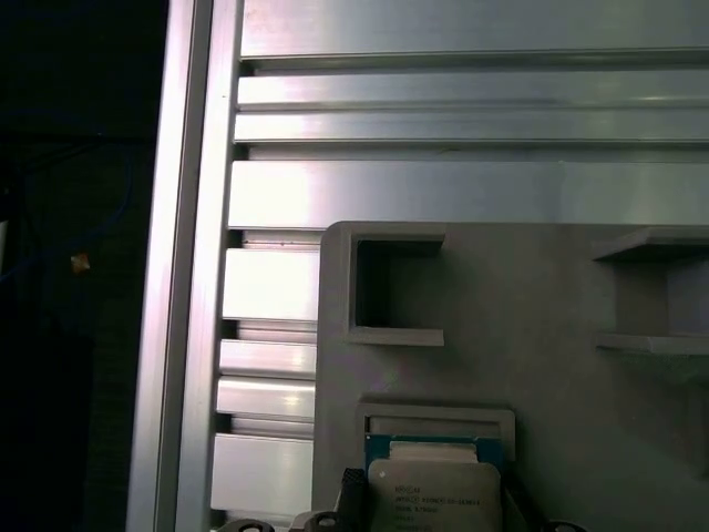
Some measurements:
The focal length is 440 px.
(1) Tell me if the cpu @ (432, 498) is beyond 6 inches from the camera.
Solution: no
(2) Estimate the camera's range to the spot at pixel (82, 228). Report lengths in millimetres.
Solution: I'd say 1089 millimetres.
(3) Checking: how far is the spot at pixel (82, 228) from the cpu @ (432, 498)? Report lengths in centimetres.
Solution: Somewhere around 121.2 centimetres.
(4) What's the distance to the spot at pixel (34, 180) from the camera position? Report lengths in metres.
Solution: The spot at pixel (34, 180) sits about 1.112 metres away.
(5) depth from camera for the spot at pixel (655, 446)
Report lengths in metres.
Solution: I'd say 0.162 metres.
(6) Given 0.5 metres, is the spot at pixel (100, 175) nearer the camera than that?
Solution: no
